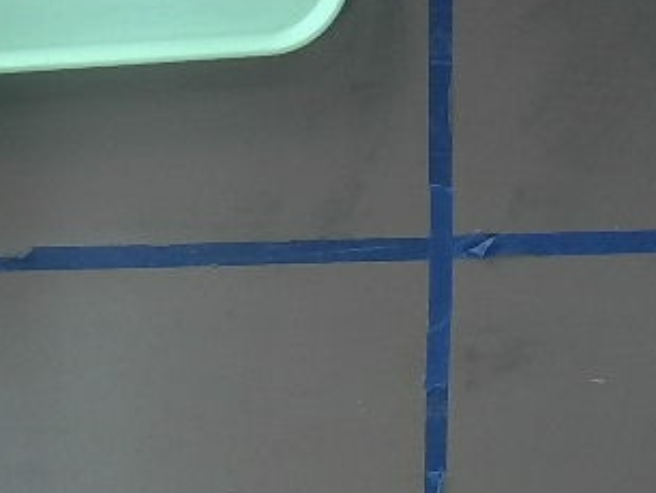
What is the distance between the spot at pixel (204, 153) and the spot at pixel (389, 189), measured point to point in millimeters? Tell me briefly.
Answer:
About 78 mm, straight-line.
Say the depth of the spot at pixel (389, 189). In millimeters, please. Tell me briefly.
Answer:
About 423 mm.
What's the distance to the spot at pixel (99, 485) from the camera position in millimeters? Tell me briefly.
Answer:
427 mm.
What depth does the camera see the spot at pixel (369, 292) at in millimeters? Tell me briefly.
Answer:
Depth: 428 mm.
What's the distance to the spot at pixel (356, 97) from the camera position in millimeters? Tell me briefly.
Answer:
Roughly 417 mm.
